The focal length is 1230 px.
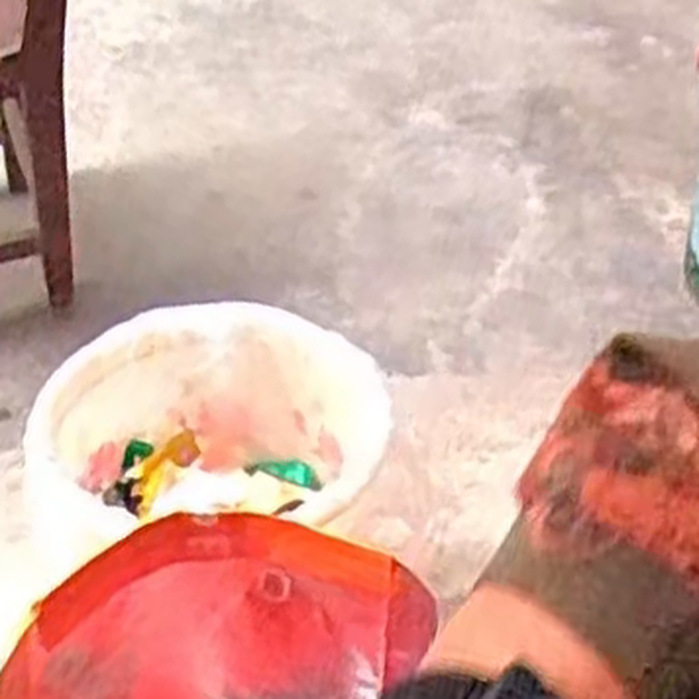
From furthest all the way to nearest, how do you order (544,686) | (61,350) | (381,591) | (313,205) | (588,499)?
1. (313,205)
2. (61,350)
3. (381,591)
4. (588,499)
5. (544,686)

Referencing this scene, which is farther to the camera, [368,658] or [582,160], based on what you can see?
[582,160]

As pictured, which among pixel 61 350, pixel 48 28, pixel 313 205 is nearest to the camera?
pixel 48 28

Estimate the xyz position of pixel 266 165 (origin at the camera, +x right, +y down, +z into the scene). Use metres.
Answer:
(-0.093, -0.206, 1.366)

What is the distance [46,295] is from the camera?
3.972ft

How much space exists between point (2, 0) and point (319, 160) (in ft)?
1.308

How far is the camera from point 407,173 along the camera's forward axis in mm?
1354

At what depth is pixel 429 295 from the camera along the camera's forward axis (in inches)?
48.40

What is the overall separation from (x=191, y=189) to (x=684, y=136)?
0.552 meters

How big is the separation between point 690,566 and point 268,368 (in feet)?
1.988

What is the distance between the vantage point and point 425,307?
121.8 centimetres

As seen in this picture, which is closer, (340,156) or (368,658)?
(368,658)

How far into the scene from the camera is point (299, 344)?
874mm

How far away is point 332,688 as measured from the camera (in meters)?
0.766

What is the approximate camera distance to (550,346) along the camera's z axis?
1172 millimetres

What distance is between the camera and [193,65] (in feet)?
5.072

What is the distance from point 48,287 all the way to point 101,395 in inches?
14.95

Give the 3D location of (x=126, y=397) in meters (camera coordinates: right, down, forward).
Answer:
(-0.158, 0.034, 0.868)

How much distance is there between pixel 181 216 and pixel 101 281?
0.389ft

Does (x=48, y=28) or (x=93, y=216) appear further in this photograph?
(x=93, y=216)

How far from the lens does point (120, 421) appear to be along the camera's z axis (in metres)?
0.878

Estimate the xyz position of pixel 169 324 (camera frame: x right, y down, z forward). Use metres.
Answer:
(-0.126, -0.017, 0.860)

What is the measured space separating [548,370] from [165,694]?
52.1 centimetres
